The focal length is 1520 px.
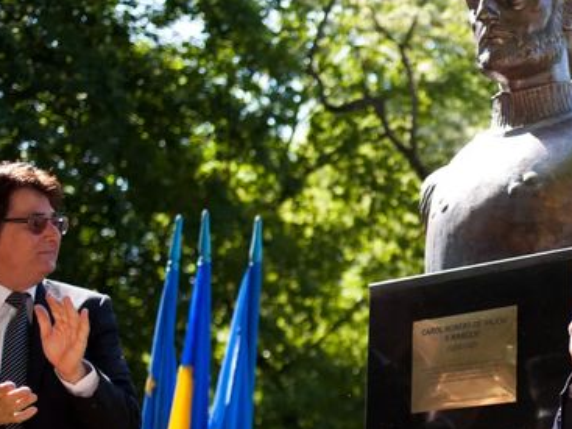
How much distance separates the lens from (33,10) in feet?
54.3

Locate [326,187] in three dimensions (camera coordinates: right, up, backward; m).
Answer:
(0.63, 0.41, -23.63)

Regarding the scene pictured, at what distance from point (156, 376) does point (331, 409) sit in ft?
34.0

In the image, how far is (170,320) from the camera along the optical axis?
11.2 metres

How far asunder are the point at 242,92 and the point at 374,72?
4693 millimetres

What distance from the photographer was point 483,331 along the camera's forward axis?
5915 mm

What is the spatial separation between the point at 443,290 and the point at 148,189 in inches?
488

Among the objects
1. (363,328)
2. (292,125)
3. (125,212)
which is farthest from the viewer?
(363,328)

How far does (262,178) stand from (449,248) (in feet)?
47.6

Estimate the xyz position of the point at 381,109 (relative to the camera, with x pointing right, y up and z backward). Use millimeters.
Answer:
(1405, 1544, -22415)

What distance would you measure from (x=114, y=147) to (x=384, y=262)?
7674mm

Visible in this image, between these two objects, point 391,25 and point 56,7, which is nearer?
point 56,7

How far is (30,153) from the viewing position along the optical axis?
15.7m

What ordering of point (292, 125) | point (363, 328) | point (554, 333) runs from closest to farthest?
point (554, 333), point (292, 125), point (363, 328)

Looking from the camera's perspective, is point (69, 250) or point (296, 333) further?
point (296, 333)

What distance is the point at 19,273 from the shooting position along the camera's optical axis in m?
4.62

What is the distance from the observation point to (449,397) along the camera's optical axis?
19.6ft

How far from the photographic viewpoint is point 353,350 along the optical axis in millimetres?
23942

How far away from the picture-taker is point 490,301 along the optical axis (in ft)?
19.4

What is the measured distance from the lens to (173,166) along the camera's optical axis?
1884 cm

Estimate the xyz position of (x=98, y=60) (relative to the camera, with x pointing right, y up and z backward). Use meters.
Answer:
(-2.00, 1.65, -16.44)

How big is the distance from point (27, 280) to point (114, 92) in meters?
12.0

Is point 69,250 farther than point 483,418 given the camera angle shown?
Yes
